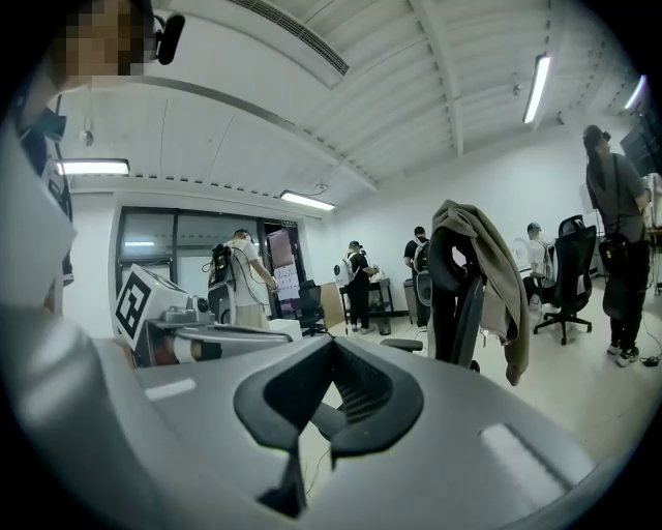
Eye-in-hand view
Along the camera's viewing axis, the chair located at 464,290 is 243 millimeters out.
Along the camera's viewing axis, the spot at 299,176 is 2454 millimeters out.
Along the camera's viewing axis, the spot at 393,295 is 2935 millimeters out.
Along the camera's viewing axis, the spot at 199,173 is 1655 millimeters out.
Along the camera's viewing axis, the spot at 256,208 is 2798 millimeters out.
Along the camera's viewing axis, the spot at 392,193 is 2905 millimeters out.
